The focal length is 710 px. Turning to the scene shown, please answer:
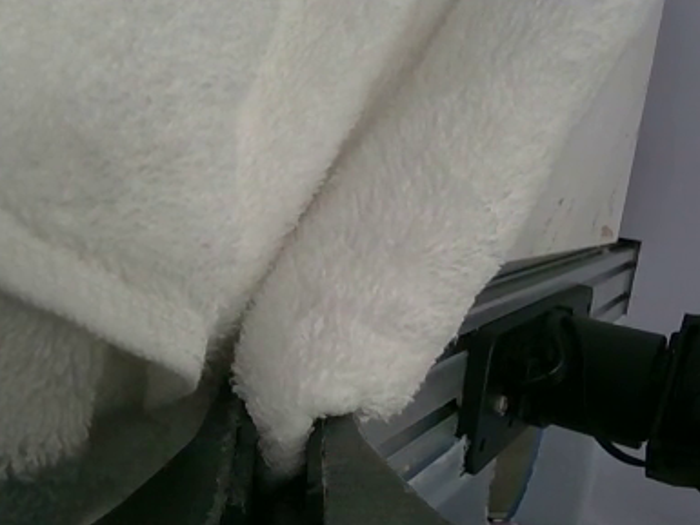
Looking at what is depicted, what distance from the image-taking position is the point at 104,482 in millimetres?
135

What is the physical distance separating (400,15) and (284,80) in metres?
0.036

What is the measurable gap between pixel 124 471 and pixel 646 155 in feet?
1.991

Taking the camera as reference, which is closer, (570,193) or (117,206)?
(117,206)

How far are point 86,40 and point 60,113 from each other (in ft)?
0.040

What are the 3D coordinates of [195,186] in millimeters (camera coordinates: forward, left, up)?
(128, 28, 14)

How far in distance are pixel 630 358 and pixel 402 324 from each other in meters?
0.258

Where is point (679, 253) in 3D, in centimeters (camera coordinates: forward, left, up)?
(63.6, -29.3, 0.8)

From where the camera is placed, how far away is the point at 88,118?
0.110 meters

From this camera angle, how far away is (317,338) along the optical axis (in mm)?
130

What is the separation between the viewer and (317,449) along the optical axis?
104 mm

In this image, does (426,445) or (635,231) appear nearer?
(426,445)

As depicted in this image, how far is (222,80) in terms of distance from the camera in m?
0.132

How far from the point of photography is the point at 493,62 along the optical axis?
0.160 m

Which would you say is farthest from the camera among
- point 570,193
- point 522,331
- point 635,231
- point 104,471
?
point 635,231

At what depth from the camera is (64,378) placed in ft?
0.391

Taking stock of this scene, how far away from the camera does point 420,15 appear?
0.167 metres

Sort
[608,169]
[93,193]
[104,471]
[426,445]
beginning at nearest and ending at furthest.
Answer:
[93,193] → [104,471] → [426,445] → [608,169]

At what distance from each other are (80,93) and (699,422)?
0.309m

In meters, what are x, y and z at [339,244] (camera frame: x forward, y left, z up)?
(0.144, 0.002, 0.004)

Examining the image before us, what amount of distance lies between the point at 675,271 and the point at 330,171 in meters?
0.567

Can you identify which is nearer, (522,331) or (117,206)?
(117,206)

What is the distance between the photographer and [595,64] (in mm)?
165
